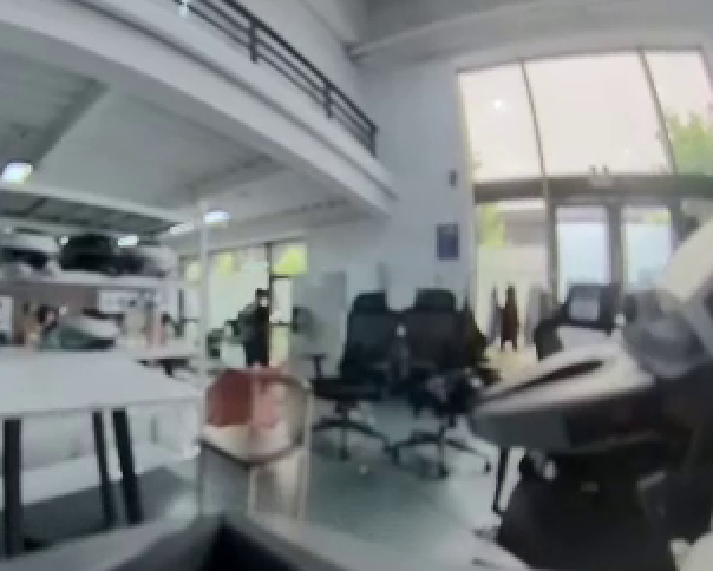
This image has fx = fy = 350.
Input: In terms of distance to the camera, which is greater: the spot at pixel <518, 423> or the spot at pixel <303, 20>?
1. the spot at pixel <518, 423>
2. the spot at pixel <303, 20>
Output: 2
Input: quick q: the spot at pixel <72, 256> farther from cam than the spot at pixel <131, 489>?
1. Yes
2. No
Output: 1
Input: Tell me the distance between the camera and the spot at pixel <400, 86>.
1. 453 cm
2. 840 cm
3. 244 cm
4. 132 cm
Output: 1
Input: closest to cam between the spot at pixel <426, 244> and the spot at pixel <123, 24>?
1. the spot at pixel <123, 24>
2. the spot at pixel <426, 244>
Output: 1
